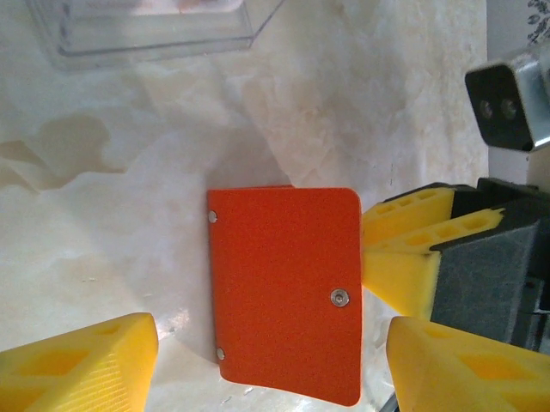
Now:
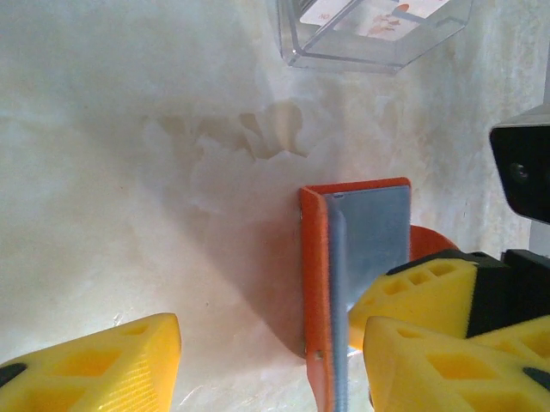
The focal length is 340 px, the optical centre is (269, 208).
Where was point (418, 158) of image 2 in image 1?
[309, 135]
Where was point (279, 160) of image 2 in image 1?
[80, 184]
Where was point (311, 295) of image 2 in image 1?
hidden
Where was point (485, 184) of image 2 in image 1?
[416, 143]
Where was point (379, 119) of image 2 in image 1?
[236, 105]
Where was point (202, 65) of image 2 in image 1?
out of view
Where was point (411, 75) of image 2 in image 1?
[278, 44]
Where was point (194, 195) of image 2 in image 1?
out of view
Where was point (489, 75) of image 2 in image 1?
[402, 22]
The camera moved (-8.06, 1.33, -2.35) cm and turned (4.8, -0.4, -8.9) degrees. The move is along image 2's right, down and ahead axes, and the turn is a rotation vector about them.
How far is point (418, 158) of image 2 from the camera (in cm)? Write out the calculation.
In image 1: (309, 135)
Lens distortion: small
Without the rotation = (309, 135) rotated by (-4.8, 0.4, 8.9) degrees = (319, 171)
Shift in x = 319 − 418 = -99 px
Pixels from centre = 319 − 269 = 50 px
Depth = (focal length × move right − pixels from centre × move ahead) / shift = (340 × (-8.06) − 50 × (-2.35)) / (-99) = (-2740.4 − (-117.5)) / (-99) = -2622.9 / (-99) = 26.5 cm
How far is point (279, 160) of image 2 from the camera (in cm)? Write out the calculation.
In image 1: (80, 184)
Lens distortion: small
Without the rotation = (80, 184) rotated by (-4.8, 0.4, 8.9) degrees = (88, 184)
Shift in x = 88 − 279 = -191 px
Pixels from centre = 88 − 269 = -181 px
Depth = (focal length × move right − pixels from centre × move ahead) / shift = (340 × (-8.06) − (-181) × (-2.35)) / (-191) = (-2740.4 − 425.35) / (-191) = -3165.75 / (-191) = 16.6 cm
